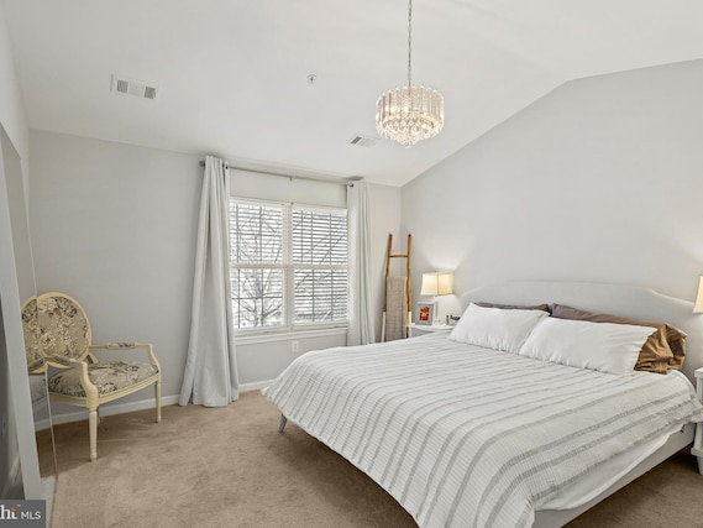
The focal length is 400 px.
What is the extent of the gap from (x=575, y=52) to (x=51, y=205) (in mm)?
4262

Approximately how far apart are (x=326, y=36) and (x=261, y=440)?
9.51ft

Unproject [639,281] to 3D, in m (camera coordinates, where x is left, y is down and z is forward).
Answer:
(-2.21, 0.13, 3.07)

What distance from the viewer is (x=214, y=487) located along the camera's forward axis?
2.35m

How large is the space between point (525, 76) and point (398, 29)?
1329 millimetres

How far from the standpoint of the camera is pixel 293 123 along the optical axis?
3.62 m

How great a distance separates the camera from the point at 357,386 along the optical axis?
7.68 ft

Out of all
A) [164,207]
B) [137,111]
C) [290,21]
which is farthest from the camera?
[164,207]

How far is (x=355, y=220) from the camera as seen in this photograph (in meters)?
4.82

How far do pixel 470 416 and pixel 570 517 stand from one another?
1.80 ft

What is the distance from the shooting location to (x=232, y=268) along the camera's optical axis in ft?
13.9

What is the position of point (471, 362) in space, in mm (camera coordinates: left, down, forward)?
(-842, 694, 2819)

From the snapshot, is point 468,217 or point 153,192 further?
point 468,217

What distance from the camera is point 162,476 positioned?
2.48m

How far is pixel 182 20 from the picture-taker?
8.04ft

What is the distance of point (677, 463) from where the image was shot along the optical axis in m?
2.63

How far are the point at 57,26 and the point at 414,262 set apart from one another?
3.99 meters

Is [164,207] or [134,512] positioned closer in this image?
[134,512]

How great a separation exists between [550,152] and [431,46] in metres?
1.57

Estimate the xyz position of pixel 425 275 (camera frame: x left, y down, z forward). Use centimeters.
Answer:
(-85, 13, 458)

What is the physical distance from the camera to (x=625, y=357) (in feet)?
8.34

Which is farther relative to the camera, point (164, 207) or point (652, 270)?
point (164, 207)

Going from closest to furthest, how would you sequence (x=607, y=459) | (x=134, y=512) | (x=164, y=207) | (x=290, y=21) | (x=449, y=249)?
1. (x=607, y=459)
2. (x=134, y=512)
3. (x=290, y=21)
4. (x=164, y=207)
5. (x=449, y=249)
